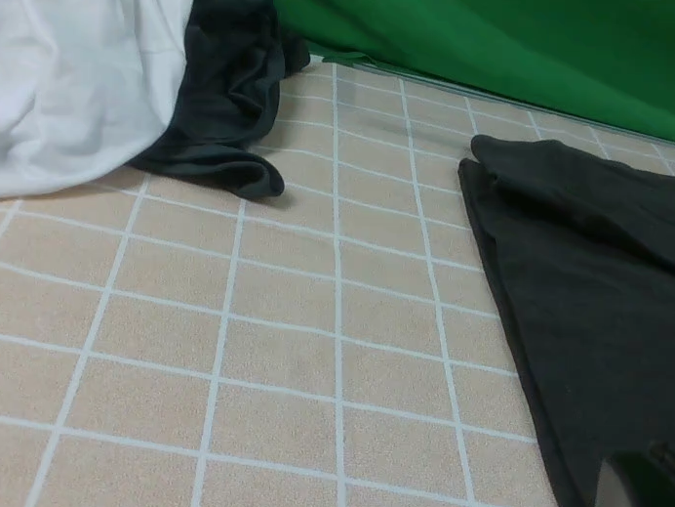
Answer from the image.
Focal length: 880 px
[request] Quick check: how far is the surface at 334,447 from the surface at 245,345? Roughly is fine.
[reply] Roughly 6 cm.
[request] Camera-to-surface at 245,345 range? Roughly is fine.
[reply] 34 cm, roughly.
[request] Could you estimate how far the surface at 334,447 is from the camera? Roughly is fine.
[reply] Depth: 31 cm.
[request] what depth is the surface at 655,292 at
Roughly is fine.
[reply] Looks like 46 cm.
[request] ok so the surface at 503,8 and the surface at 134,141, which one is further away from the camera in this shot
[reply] I think the surface at 503,8.
